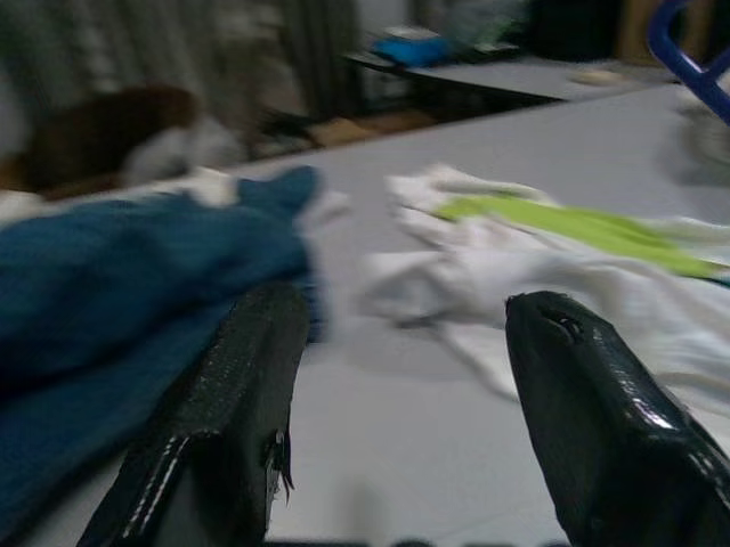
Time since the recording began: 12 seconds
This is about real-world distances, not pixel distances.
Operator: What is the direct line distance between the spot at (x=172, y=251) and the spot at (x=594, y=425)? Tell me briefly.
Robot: Best guess: 295 millimetres.
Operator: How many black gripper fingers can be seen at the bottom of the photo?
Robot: There are two black gripper fingers.
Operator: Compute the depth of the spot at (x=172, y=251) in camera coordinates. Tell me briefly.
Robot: 309 millimetres or so.
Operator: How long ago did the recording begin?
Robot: 12 seconds ago
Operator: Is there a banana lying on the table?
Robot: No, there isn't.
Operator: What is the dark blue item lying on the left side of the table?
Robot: A crumpled piece of fabric
